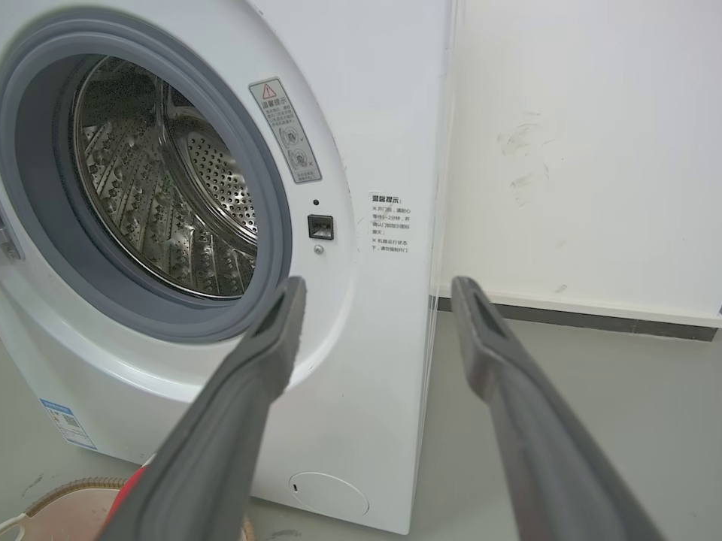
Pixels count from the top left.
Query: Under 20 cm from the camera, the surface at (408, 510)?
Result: nope
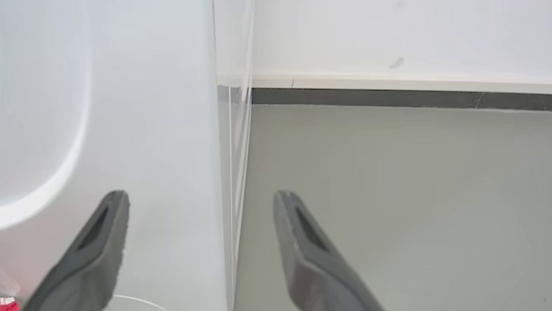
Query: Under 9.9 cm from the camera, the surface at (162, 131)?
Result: nope
